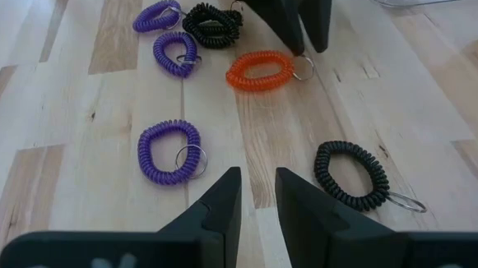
From the middle of the image, which direction, right or left, should a sideways sweep go so that it reaches the border having never met the black coil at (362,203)? Answer in JSON.
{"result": "left"}
Sweeping sideways from the photo's centre, which direction gets you to the edge without ever passing the black coil, right or left? Answer in JSON.
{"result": "left"}
